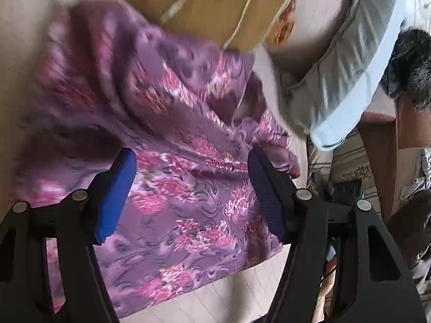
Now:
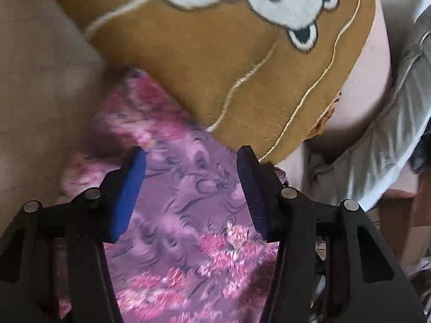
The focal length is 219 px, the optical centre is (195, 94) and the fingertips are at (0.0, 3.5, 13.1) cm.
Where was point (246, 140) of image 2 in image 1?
[208, 22]
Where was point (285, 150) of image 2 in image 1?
[248, 38]
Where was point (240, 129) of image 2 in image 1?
[202, 9]
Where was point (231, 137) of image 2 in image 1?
[194, 16]
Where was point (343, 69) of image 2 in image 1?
out of view
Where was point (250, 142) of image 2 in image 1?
[212, 23]
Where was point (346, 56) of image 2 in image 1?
out of view
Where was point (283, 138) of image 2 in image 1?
[244, 23]
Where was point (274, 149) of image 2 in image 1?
[237, 33]
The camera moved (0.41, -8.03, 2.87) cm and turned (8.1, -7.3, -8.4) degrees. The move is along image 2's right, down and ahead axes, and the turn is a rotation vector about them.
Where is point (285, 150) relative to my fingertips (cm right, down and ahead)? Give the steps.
Match in image 1: (248, 38)
Lens distortion: too large to triangulate
Estimated depth ≈ 21.3 cm
Right of the camera ≈ 9.5 cm
Down from the camera ≈ 6.0 cm
Offset = (right, down, depth) - fingertips = (9.5, 6.0, 21.3) - (0.0, 3.5, 13.1) = (9.5, 2.5, 8.2) cm
Is that point where the fingertips would close? no
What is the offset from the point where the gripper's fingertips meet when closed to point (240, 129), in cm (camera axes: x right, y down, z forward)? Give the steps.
Match in image 1: (202, 9)
Lens distortion: small
Without the rotation = (202, 9) rotated by (-8.1, 7.3, 8.4) degrees = (239, 46)
Parallax in y = 46 - 129 = -83 px
Pixels from centre = 46 - 94 = -48 px
Depth = (focal length * move down - pixels from centre * move ahead) / parallax = (219 * (-8.03) - (-48) * 2.87) / (-83) = (-1758.57 - (-137.76)) / (-83) = -1620.81 / (-83) = 19.5 cm
Right of the camera = (x - centre x) * depth / focal length = (240 - 195) * 19.5 / 219 = 4.0 cm
Down from the camera = (y - centre y) * depth / focal length = (129 - 94) * 19.5 / 219 = 3.1 cm
Offset = (right, down, depth) - fingertips = (4.0, 3.1, 19.5) - (0.0, 3.5, 13.1) = (4.0, -0.4, 6.4) cm
Is that point where the fingertips would close? no
